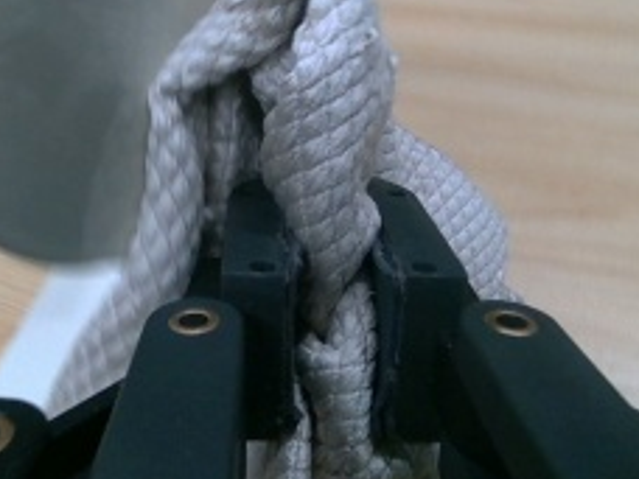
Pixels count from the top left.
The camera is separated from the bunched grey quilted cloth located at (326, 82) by 0.084 m.
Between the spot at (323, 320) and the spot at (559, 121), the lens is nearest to the spot at (323, 320).
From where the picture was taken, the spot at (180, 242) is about 0.093 m away.
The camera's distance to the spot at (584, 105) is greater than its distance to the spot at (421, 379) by 0.146 m.
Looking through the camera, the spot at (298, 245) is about 0.088 m away.
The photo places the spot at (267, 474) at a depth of 0.082 m.
